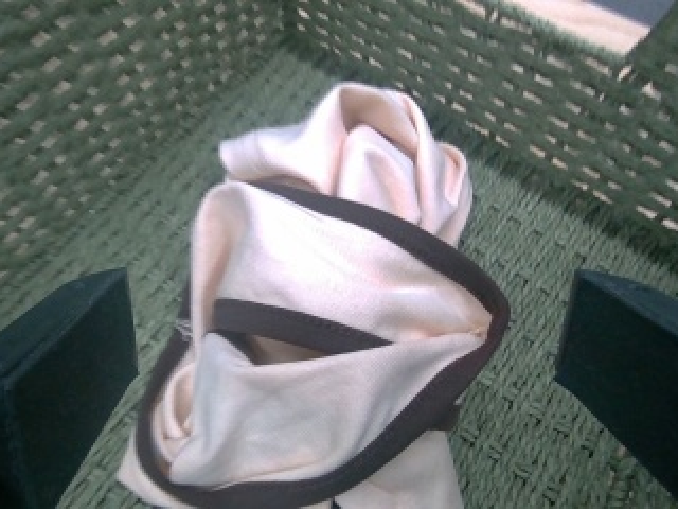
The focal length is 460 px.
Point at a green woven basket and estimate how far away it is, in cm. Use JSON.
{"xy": [47, 111], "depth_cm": 17.2}
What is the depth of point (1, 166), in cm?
16.8
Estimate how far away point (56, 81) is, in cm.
16.9
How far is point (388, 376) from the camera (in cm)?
12.8
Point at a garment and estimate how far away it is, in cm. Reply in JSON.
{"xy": [329, 353], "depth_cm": 12.8}
